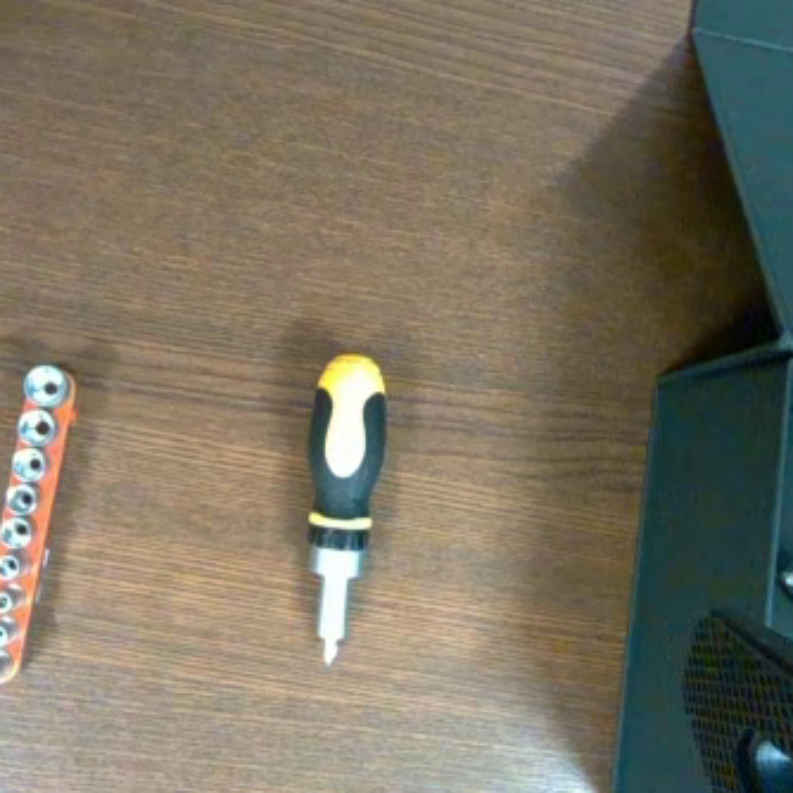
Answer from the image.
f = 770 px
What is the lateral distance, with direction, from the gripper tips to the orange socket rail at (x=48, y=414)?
About 4.2 inches to the left, I think.
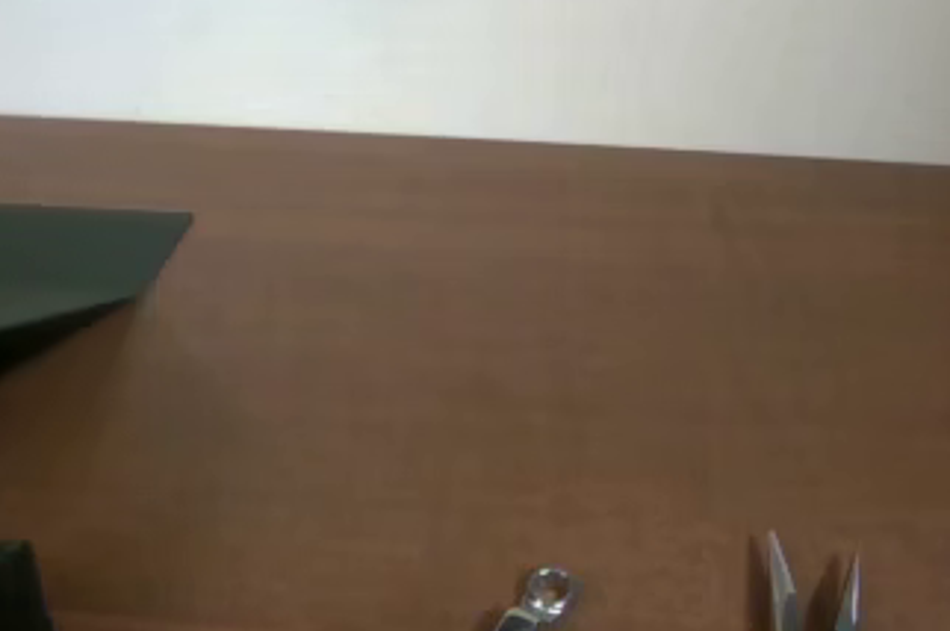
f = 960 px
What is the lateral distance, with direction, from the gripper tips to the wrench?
About 0.5 inches to the right, I think.
